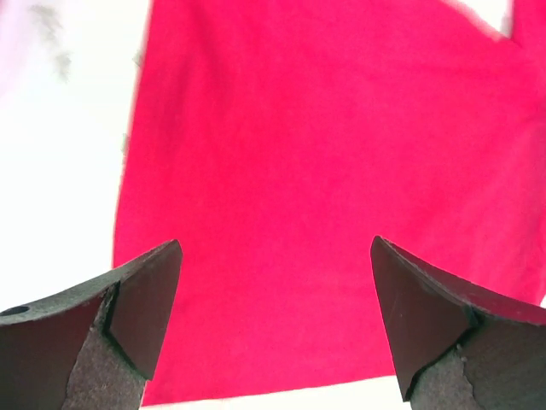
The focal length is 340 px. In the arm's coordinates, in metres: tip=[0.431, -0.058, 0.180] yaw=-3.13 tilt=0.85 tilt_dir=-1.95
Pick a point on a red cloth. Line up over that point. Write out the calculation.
Red cloth: pixel (304, 128)
Where the gripper would land: (202, 208)
Gap right in the image ≈ 0.103 m
Gap up in the image ≈ 0.075 m
Image right, in the arm's axes = (cos(yaw), sin(yaw)) = (cos(-3.13), sin(-3.13)) = (-1.000, -0.012)
Image up, in the arm's axes = (-sin(yaw), cos(yaw)) = (0.012, -1.000)
Move = gap right × image right + gap up × image up = 0.103 × (-1.000, -0.012) + 0.075 × (0.012, -1.000) = (-0.102, -0.076) m
Target = tip + move = (0.431, -0.058) + (-0.102, -0.076) = (0.329, -0.134) m
Distance to move = √((-0.102)² + (-0.076)²) = 0.127 m
Lined up to begin with (within 0.02 m)? 0.127 ≥ 0.02, so no
